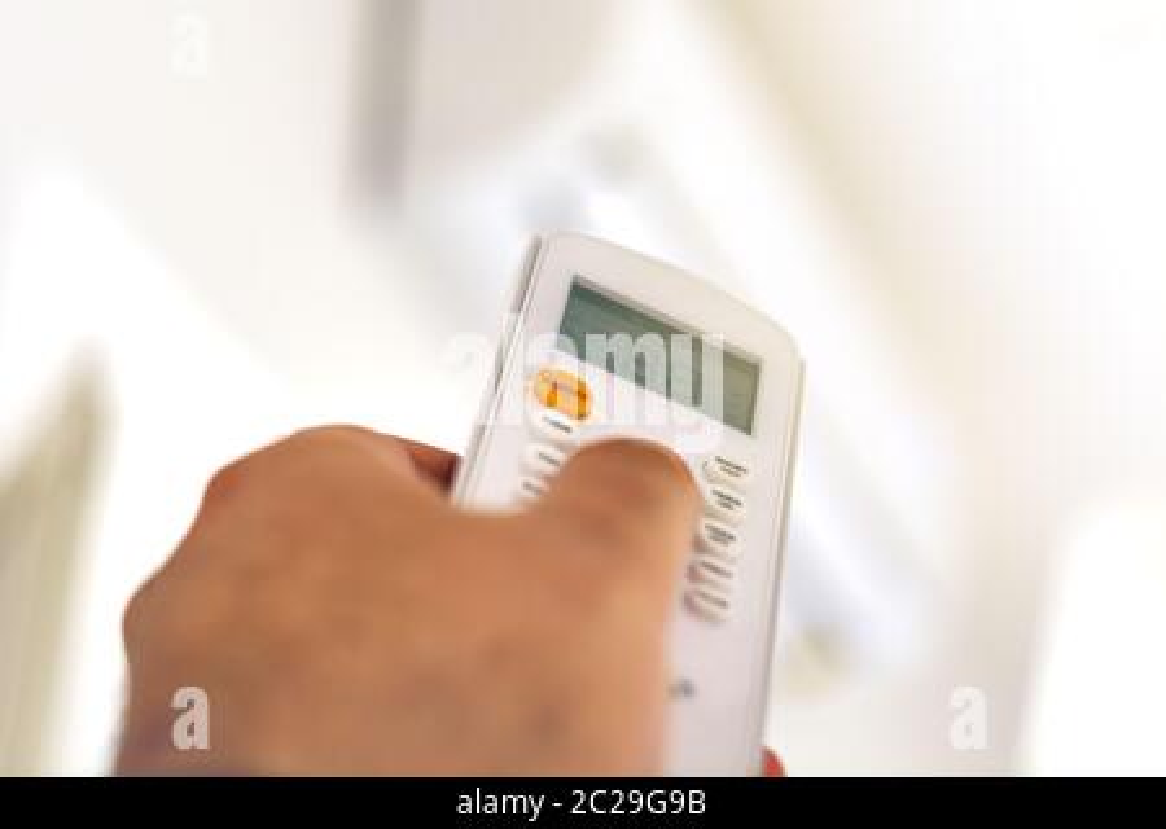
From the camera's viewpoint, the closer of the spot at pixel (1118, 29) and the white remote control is the white remote control.
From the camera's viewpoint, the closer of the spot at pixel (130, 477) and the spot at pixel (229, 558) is the spot at pixel (229, 558).
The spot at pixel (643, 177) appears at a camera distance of 19.7 inches.
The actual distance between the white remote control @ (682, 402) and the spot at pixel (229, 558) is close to 4.9 inches.
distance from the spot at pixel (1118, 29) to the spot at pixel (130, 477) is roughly 11.1 inches
